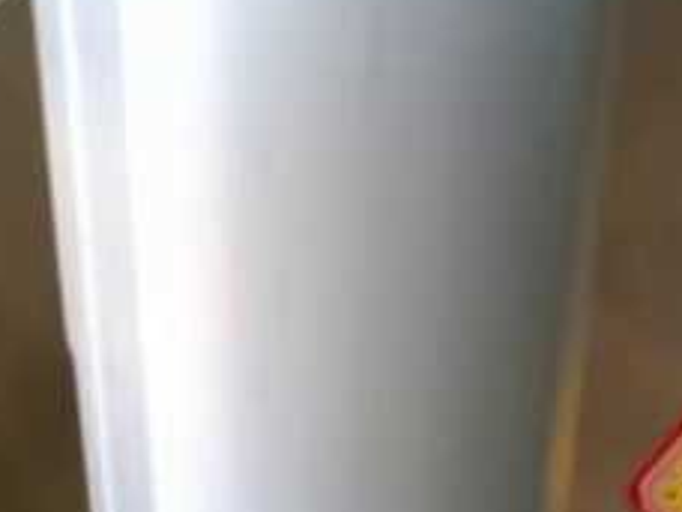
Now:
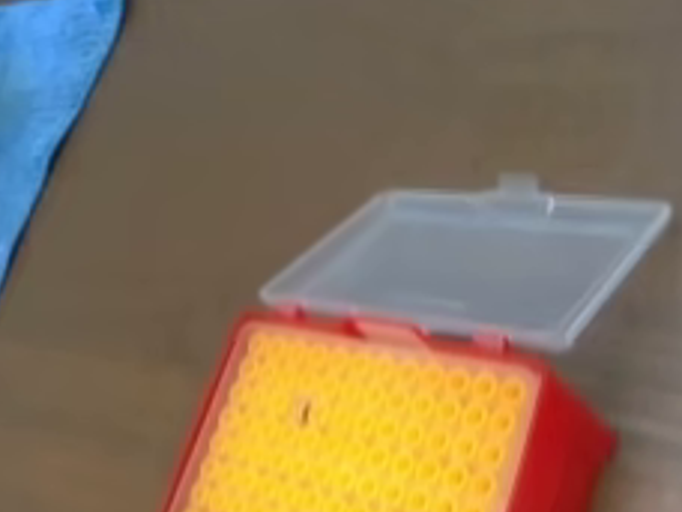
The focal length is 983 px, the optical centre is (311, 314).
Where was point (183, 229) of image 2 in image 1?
[649, 150]
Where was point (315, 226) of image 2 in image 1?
out of view
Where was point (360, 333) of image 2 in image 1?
out of view
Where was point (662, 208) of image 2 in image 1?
out of view
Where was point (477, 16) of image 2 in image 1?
out of view
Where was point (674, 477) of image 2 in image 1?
out of view
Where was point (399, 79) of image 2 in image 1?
out of view
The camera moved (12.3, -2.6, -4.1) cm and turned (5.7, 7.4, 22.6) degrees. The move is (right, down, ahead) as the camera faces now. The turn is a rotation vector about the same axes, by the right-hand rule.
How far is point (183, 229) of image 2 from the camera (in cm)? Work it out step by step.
In image 1: (649, 150)
Lens distortion: small
With the camera's turn undone = (649, 150) rotated by (-5.7, -7.4, -22.6) degrees = (446, 163)
Parallax in x = 446 - 183 = 263 px
Pixels from centre = 446 - 311 = 135 px
Depth = (focal length * move right - pixels from centre * move ahead) / parallax = (983 * 12.3 - 135 * (-4.1)) / 263 = (12090.9 - (-553.5)) / 263 = 12644.4 / 263 = 48.1 cm
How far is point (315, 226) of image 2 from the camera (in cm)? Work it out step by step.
In image 1: out of view, so can't triangulate
Depth ~ 43.0 cm
